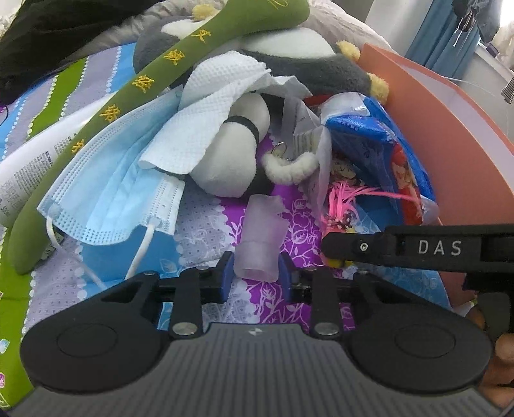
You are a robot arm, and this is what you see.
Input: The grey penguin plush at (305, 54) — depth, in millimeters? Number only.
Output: 222
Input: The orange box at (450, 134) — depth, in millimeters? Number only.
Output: 175
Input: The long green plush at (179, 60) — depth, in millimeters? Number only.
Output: 177
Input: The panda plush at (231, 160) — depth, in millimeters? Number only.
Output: 174
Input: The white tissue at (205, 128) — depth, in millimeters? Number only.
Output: 165
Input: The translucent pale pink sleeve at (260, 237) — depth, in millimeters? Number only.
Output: 159
